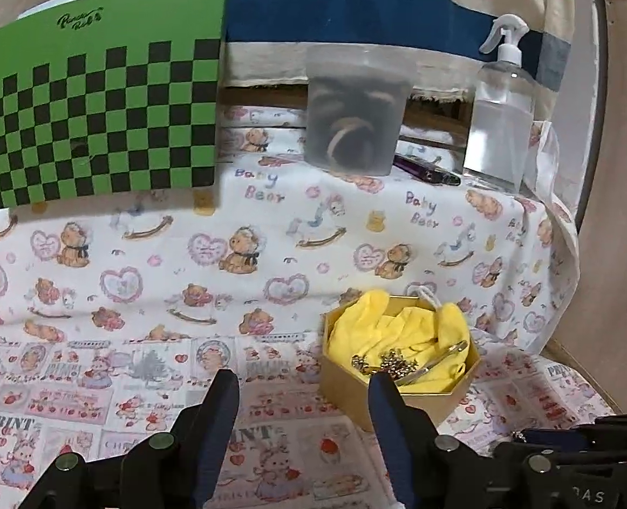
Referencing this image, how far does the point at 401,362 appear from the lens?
0.800 feet

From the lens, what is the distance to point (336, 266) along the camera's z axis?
0.270 metres

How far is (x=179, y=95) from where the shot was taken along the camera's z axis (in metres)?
0.162

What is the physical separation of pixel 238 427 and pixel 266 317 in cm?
10.2

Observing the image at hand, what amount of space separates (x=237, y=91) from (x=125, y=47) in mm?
164

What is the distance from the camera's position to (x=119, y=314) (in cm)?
23.5

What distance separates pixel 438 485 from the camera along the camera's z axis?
0.060 m

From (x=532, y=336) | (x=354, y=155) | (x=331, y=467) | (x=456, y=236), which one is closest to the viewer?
(x=331, y=467)

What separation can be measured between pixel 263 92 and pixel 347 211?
16.0cm

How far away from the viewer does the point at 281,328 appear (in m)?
0.284

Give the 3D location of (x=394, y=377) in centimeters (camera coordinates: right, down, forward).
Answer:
(6.1, 9.0, 22.9)

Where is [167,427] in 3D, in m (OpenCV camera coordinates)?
(-0.096, 0.111, 0.179)

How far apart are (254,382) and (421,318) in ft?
0.485

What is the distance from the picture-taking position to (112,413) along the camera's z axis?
178mm

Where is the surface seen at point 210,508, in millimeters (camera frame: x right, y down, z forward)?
(-56, 137, 135)

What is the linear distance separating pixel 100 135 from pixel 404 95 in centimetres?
22.3

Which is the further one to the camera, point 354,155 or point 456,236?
point 456,236

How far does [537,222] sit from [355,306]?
0.220 meters

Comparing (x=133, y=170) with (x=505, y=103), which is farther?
(x=505, y=103)

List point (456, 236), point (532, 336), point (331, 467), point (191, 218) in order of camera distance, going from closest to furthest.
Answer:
point (331, 467) → point (191, 218) → point (456, 236) → point (532, 336)

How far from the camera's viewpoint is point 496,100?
29.2 centimetres

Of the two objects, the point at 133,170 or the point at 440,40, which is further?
the point at 440,40

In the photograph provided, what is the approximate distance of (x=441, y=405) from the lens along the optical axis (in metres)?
0.187
